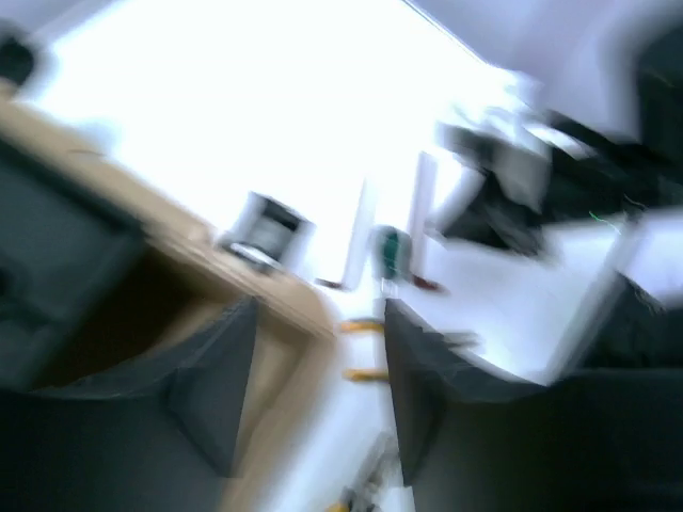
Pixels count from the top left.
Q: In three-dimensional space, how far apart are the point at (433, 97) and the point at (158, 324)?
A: 45.0 centimetres
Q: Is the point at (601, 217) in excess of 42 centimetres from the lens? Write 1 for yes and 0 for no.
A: 0
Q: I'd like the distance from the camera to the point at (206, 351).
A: 9.4 centimetres
